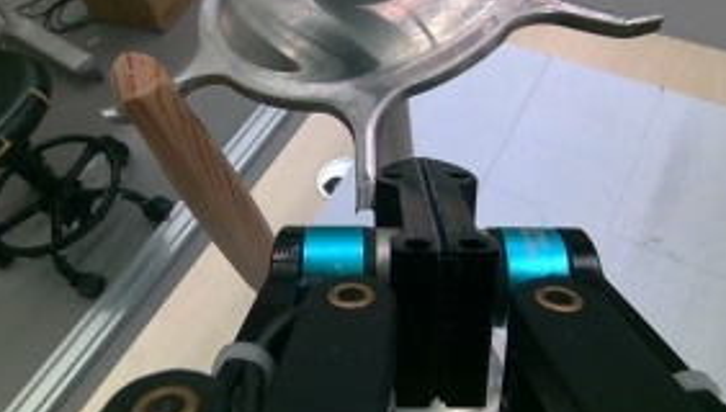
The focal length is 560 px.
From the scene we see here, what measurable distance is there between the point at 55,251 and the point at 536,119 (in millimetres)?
1029

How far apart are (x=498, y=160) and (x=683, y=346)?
0.756 ft

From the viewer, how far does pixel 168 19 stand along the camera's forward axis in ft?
5.55

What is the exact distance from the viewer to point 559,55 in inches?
25.69

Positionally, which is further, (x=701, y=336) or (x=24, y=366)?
(x=24, y=366)

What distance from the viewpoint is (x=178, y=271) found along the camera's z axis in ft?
4.16

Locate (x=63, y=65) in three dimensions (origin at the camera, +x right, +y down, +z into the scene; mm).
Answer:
(-870, -408, 1601)

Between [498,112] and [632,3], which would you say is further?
[632,3]

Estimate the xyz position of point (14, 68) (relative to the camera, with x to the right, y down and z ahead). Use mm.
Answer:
(-659, -261, 1042)

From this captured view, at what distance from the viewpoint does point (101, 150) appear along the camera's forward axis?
1.32 meters

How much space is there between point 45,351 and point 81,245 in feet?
0.83

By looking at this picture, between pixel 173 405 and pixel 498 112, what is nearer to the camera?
pixel 173 405

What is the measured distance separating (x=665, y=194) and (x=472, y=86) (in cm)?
22.7

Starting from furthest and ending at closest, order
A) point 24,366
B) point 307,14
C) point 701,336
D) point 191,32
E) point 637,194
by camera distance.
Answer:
point 191,32 > point 24,366 > point 637,194 > point 701,336 > point 307,14

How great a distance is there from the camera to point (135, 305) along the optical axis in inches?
48.55

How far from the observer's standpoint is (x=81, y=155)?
141.4cm

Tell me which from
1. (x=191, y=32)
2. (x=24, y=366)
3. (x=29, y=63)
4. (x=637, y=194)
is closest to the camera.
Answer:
(x=637, y=194)

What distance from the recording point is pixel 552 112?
0.59 m

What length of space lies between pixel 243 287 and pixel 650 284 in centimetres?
36.5

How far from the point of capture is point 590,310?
68 mm

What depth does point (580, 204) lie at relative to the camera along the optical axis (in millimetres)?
530

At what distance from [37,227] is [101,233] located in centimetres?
14.9

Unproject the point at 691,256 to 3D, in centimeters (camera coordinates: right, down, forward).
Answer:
(28.9, 4.4, 49.1)
